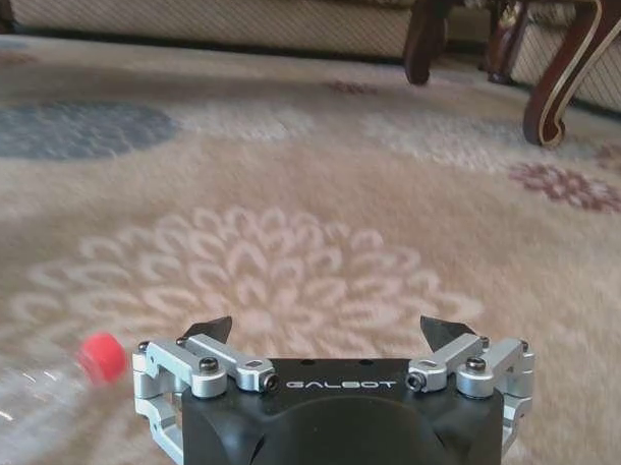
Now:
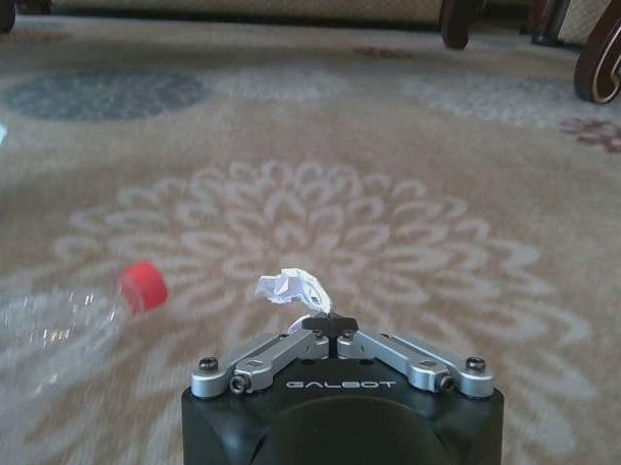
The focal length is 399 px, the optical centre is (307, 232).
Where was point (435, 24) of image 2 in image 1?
[399, 58]
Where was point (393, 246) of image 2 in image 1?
[349, 301]
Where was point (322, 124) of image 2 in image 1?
[287, 167]
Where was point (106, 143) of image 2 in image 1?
[69, 186]
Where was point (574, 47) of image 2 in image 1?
[525, 87]
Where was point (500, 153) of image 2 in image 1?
[453, 200]
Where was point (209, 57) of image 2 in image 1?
[178, 88]
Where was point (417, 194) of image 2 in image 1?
[374, 245]
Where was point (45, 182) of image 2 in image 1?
[4, 231]
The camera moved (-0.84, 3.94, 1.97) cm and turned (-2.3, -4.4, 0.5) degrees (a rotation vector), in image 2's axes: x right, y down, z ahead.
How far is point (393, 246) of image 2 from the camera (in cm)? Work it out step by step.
Same point in image 1: (349, 301)
Lens distortion: small
Without the rotation = (349, 301) rotated by (2.3, 4.4, -0.5) degrees = (380, 285)
Shift in y = 285 - 246 = 39 px
Pixels from centre = 285 - 232 = 53 px
Depth = (focal length × move down - pixels from centre × move ahead) / shift = (399 × 3.94 - 53 × 1.97) / 39 = (1572.06 - 104.41) / 39 = 1467.65 / 39 = 37.6 cm
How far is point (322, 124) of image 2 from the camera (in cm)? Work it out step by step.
Same point in image 1: (287, 167)
Lens distortion: small
Without the rotation = (287, 167) rotated by (2.3, 4.4, -0.5) degrees = (317, 151)
Shift in y = 151 - 124 = 27 px
Pixels from centre = 151 - 232 = -81 px
Depth = (focal length × move down - pixels from centre × move ahead) / shift = (399 × 3.94 - (-81) × 1.97) / 27 = (1572.06 - (-159.57)) / 27 = 1731.63 / 27 = 64.1 cm
